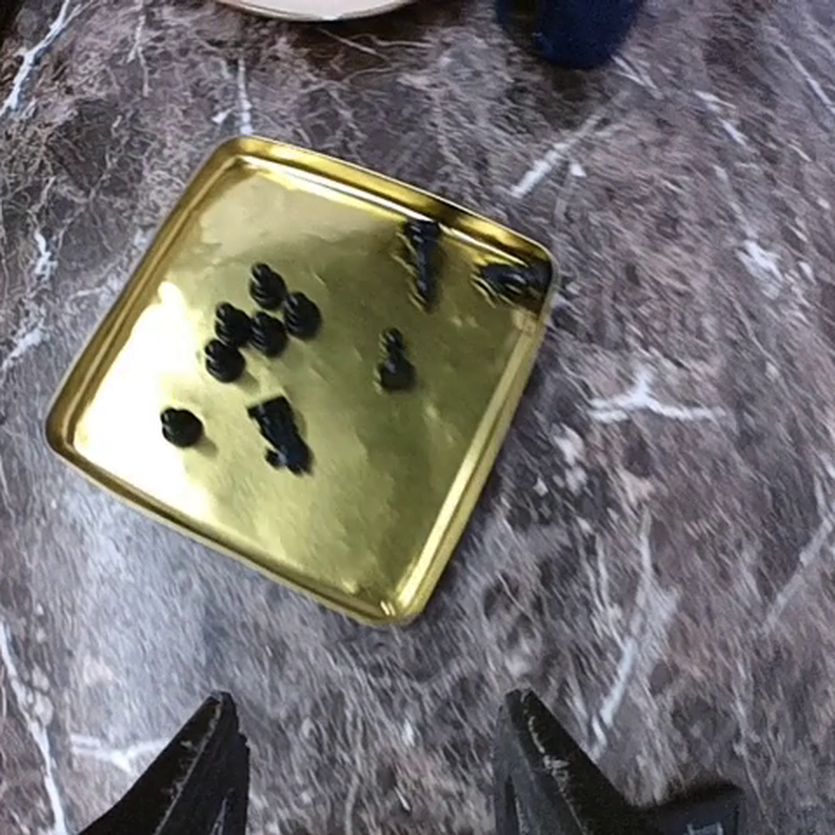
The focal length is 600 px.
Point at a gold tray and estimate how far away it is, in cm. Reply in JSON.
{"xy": [362, 531], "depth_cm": 23.3}
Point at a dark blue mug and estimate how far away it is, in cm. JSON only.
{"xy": [571, 33], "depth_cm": 26.4}
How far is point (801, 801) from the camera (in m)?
0.200
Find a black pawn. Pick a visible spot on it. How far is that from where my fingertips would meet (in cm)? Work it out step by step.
Where the fingertips would meet: pixel (371, 721), depth ≈ 9.4 cm
Black pawn: pixel (301, 312), depth ≈ 24.5 cm
Forward = object depth - fingertip depth = 24.5 - 9.4 = 15.1 cm
Right of the fingertips ≈ -2.8 cm
Down from the fingertips ≈ -9.6 cm
Distance = √(forward² + right² + down²) = √(15.1² + (-2.8)² + (-9.6)²) = 18.1 cm
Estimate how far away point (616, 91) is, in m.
0.291
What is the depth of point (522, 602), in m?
0.228
